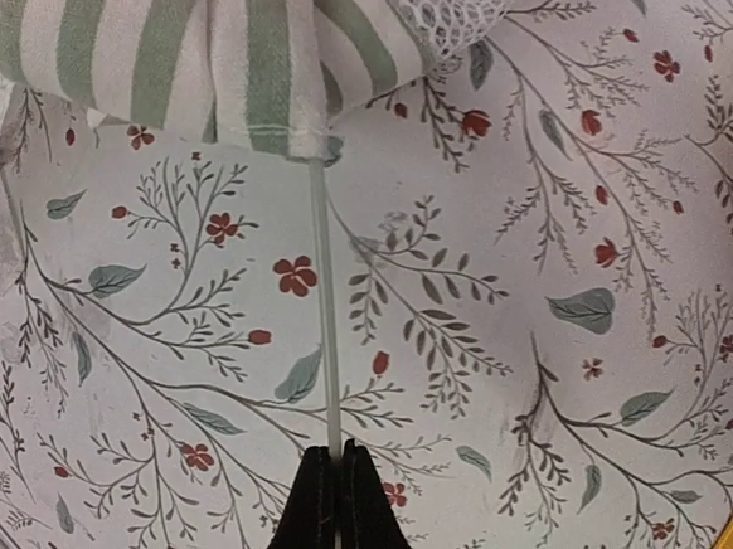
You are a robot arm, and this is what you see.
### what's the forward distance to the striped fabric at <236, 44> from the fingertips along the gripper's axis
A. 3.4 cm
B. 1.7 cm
A.

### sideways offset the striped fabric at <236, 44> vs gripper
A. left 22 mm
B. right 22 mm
A.

